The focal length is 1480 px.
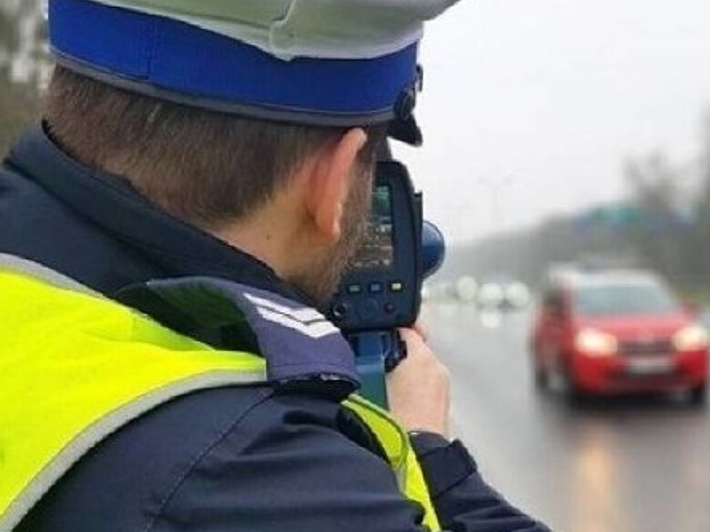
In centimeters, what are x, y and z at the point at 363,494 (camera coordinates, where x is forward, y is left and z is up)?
(105, -1, -16)

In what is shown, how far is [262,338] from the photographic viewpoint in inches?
43.1

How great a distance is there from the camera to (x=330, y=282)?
1307 millimetres

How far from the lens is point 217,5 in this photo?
1.11 metres

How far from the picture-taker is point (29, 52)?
5.78 feet

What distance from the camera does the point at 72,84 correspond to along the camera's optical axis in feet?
4.09

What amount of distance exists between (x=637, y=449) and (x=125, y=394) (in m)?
11.5

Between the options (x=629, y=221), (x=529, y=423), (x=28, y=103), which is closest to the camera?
(x=28, y=103)

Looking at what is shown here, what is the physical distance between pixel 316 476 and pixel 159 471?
0.35ft

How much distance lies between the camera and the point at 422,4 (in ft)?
3.85

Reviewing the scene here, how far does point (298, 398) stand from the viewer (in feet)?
3.54

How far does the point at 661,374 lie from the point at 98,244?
14.8 meters

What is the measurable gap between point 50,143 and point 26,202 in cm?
6

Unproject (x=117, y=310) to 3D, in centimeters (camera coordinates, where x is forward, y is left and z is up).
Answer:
(112, 18, -3)

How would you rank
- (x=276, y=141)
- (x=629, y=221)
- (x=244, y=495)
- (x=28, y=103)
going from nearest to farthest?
(x=244, y=495), (x=276, y=141), (x=28, y=103), (x=629, y=221)

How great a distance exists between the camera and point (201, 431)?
1.03 metres

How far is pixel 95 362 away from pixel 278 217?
23 cm

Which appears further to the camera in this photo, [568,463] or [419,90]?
[568,463]

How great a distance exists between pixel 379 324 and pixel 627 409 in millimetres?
14431

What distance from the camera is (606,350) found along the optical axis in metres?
15.6

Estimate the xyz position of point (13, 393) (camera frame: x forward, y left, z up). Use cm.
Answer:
(107, 24, -9)

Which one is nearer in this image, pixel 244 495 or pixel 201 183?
pixel 244 495

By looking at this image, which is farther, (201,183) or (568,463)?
(568,463)
